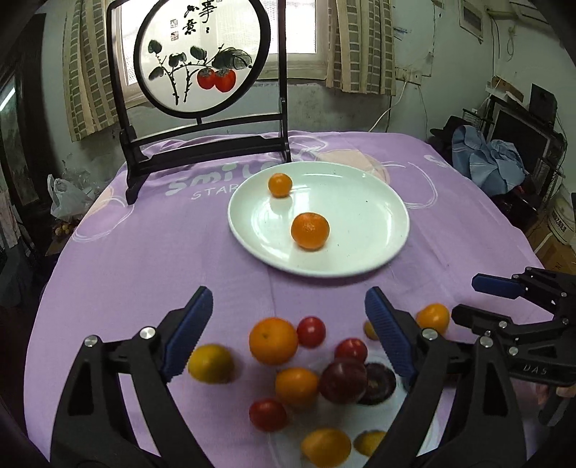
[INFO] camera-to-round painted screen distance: 28.5 centimetres.
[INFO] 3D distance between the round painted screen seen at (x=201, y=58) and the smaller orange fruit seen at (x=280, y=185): 28.2 centimetres.
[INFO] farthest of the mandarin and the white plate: The white plate.
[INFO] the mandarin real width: 4.6 centimetres.
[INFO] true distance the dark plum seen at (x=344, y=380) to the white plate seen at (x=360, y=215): 24.3 centimetres.
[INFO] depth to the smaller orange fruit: 34.2 centimetres.
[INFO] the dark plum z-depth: 12.4 centimetres.
